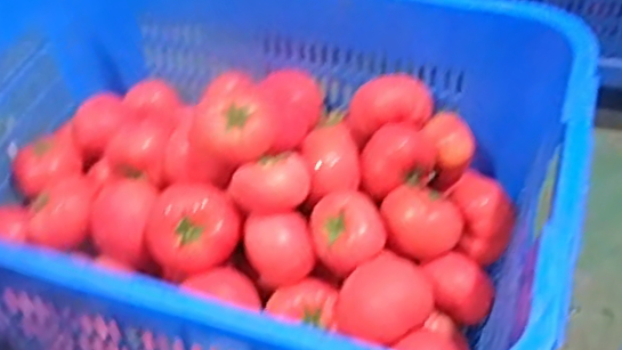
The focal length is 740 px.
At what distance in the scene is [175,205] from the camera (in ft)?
2.315

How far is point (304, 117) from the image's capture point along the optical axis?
32.14 inches

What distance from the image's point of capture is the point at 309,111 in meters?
0.841

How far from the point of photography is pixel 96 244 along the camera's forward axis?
787 millimetres

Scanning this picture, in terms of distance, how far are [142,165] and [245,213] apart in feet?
0.448

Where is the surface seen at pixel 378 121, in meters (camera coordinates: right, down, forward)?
(0.072, -0.056, 0.785)

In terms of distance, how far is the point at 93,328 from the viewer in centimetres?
60.4

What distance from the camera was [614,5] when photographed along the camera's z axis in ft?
3.465

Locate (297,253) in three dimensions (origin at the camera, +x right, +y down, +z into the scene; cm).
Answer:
(-1.3, 7.6, 70.3)

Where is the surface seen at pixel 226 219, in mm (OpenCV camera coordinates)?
(-82, 44, 717)

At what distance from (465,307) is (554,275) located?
21.3 cm

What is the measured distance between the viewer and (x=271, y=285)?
2.413ft

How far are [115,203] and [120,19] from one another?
0.280 m

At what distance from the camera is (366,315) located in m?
0.649

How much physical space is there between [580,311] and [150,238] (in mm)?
596

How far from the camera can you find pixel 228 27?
2.888 ft
